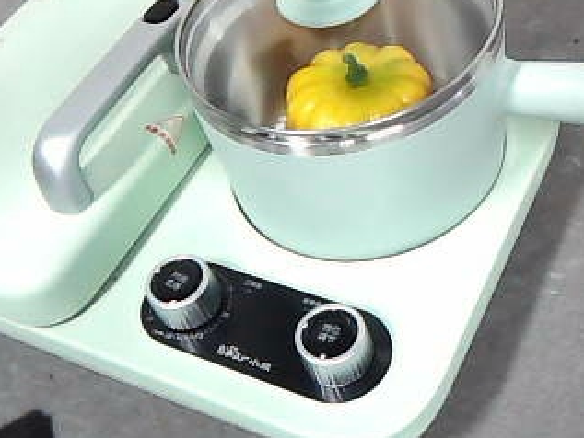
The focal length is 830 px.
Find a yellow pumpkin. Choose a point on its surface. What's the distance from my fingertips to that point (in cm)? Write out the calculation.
Where the fingertips would meet: pixel (365, 436), depth ≈ 12.3 cm
Yellow pumpkin: pixel (354, 83), depth ≈ 42.2 cm
Ahead = object depth − fingertip depth = 42.2 − 12.3 = 29.9 cm
Right of the fingertips ≈ -0.3 cm
Down from the fingertips ≈ -10.8 cm
Total distance = √(ahead² + right² + down²) = √(29.9² + (-0.3)² + (-10.8)²) = 31.8 cm
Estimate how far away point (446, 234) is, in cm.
41.8
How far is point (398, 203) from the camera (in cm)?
38.6
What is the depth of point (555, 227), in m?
0.48
